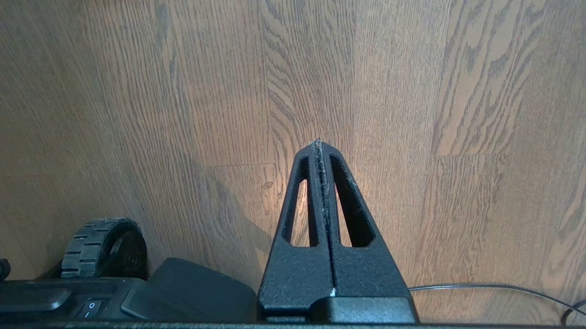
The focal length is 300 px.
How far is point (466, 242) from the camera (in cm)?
52.4
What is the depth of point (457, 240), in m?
0.523
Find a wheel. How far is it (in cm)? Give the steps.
Location: (106, 247)
Endpoints: (67, 247), (146, 248)
Size in the image = sqrt((146 - 67)^2 + (248 - 247)^2) = 79 px
Physical size ≈ 12.1 cm
Depth = focal length * physical size / size in the image = 300 * 12.1 / 79 = 45.9 cm
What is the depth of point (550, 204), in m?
0.497
